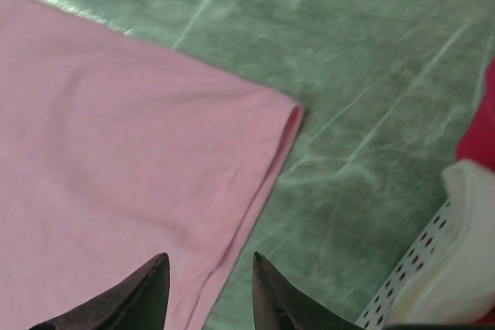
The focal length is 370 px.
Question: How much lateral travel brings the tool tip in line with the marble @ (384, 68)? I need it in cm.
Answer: right 9.1cm

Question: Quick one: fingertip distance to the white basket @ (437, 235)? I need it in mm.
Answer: about 119mm

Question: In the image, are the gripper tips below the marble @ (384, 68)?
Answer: yes

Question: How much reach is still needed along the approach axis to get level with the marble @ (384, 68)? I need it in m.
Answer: about 0.106m

